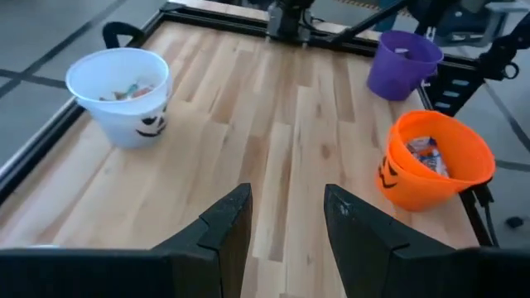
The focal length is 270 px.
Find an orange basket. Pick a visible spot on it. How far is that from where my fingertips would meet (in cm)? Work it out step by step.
Where the fingertips would meet: pixel (291, 198), depth ≈ 11.0 cm
Orange basket: pixel (411, 185), depth ≈ 40.1 cm
Ahead = object depth - fingertip depth = 40.1 - 11.0 = 29.1 cm
Right of the fingertips ≈ 20.7 cm
Down from the fingertips ≈ 3.2 cm
Total distance = √(ahead² + right² + down²) = √(29.1² + 20.7² + 3.2²) = 35.9 cm
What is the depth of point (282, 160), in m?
0.496
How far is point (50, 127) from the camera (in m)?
0.460
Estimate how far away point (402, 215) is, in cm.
44.9
